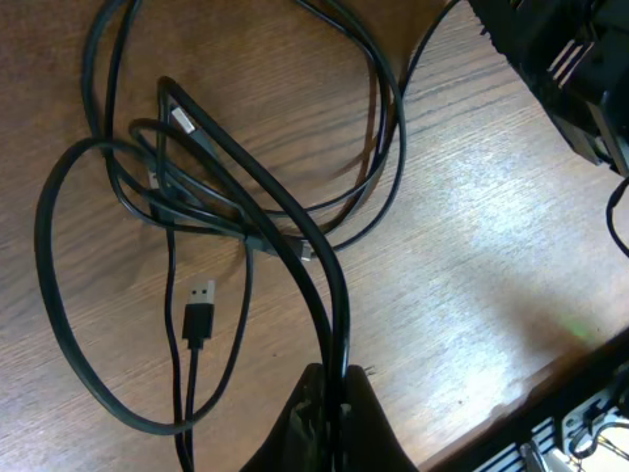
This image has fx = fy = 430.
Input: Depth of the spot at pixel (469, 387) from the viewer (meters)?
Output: 0.370
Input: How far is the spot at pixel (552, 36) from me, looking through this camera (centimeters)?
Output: 13.4
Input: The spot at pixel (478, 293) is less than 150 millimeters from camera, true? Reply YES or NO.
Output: NO
